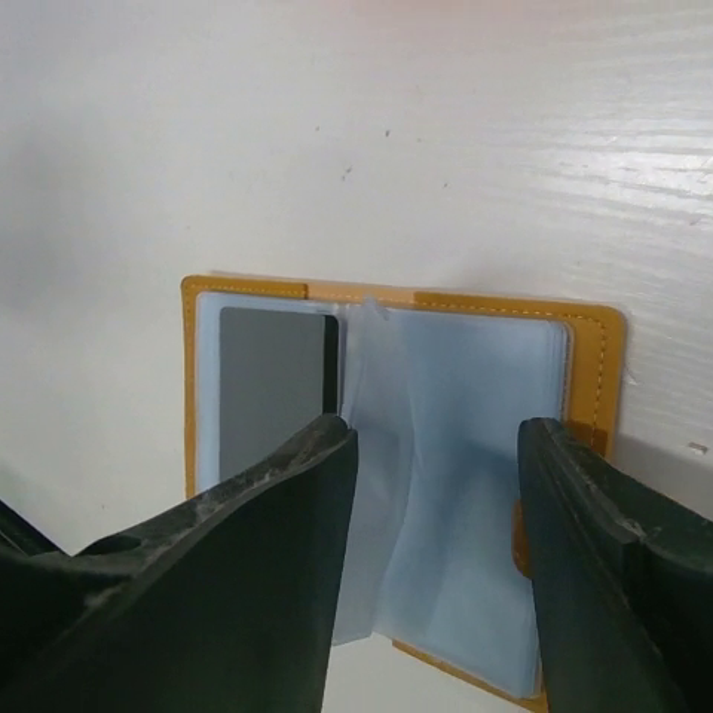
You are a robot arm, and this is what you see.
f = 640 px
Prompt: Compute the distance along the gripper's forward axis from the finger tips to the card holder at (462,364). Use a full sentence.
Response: Only counting the approach direction, the card holder at (462,364) is forward of the fingertip plane by 1.0 inches.

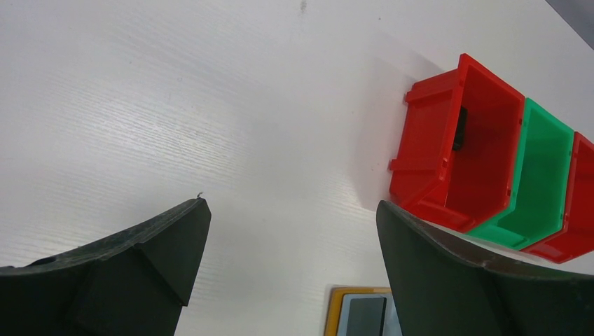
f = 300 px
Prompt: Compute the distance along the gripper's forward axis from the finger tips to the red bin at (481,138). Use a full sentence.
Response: Only counting the approach direction, the red bin at (481,138) is forward of the fingertip plane by 8.0 inches.

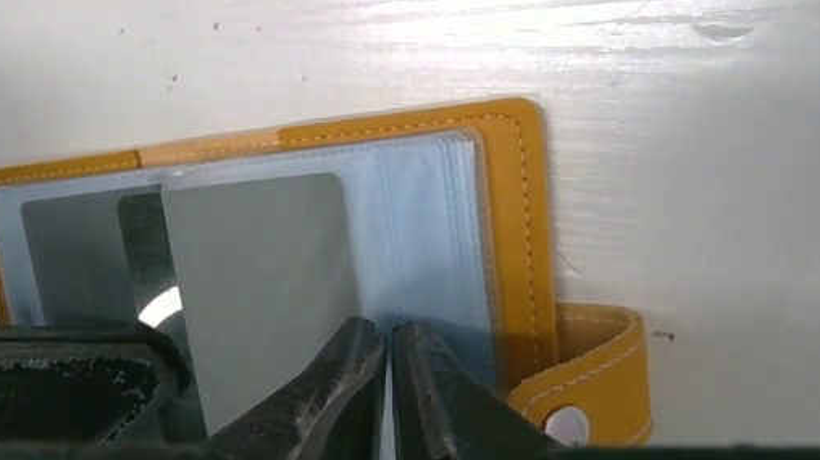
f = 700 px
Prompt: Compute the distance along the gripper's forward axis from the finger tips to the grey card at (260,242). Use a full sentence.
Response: Only counting the approach direction, the grey card at (260,242) is forward of the fingertip plane by 1.0 inches.

